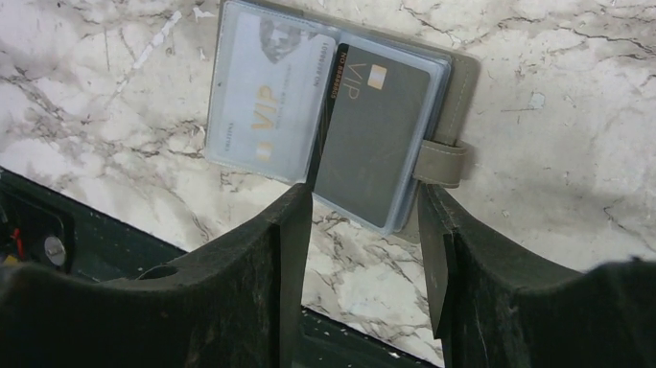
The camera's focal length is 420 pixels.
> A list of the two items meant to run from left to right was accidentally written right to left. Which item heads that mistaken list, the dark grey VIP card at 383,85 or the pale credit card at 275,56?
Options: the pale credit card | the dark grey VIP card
the dark grey VIP card
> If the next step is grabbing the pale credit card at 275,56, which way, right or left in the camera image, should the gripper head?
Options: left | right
left
